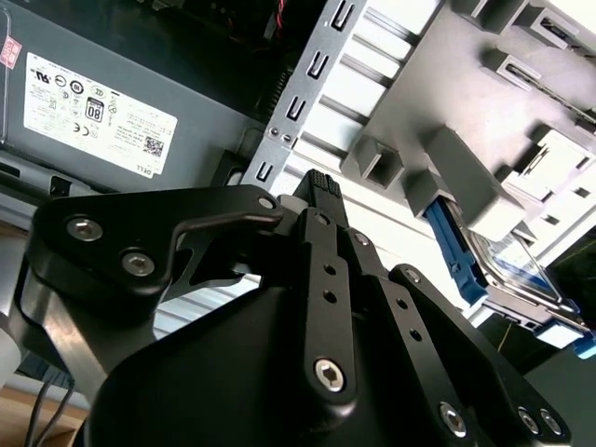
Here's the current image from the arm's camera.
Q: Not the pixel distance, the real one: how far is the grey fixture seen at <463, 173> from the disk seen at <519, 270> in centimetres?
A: 9.3 centimeters
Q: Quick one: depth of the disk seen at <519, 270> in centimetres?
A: 29.6 centimeters
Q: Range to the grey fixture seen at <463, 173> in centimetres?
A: 28.3 centimeters
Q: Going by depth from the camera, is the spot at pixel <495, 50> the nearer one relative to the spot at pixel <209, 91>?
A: No
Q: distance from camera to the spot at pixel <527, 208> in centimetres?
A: 39.2 centimeters
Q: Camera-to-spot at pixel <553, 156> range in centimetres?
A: 34.7 centimeters
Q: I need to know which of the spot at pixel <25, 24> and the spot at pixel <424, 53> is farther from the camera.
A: The spot at pixel <424, 53>
